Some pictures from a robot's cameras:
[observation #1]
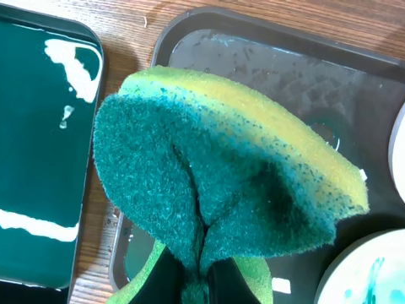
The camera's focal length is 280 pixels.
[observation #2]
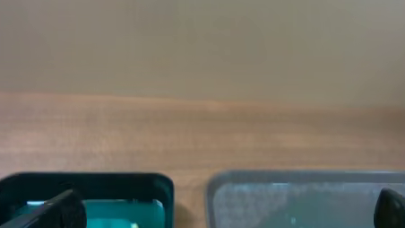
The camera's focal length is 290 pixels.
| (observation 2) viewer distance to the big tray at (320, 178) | 42 cm |
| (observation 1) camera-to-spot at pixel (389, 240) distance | 28 cm |
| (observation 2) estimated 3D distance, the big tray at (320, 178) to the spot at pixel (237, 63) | 29 cm |
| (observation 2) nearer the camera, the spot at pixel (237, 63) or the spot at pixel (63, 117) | The spot at pixel (63, 117) |
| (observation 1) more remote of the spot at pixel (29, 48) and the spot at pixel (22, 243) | The spot at pixel (22, 243) |
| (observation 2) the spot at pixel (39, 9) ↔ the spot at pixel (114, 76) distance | 17 cm |
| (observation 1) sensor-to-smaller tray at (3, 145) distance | 25 cm |
